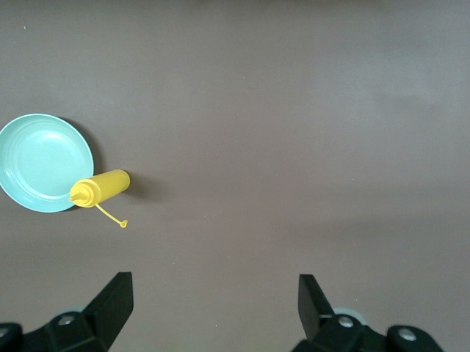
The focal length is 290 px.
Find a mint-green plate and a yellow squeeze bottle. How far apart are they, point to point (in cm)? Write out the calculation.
Mint-green plate: pixel (46, 157), depth ≈ 58.0 cm
Yellow squeeze bottle: pixel (92, 191), depth ≈ 44.5 cm
Gap across the image ≈ 17.5 cm
Depth gap = 58.0 - 44.5 = 13.5 cm
Total distance = √(gap across the image² + depth gap²) = √(17.5² + 13.5²) = 22.1 cm
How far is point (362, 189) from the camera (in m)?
0.600
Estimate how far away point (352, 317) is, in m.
0.106
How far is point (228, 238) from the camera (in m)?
0.615
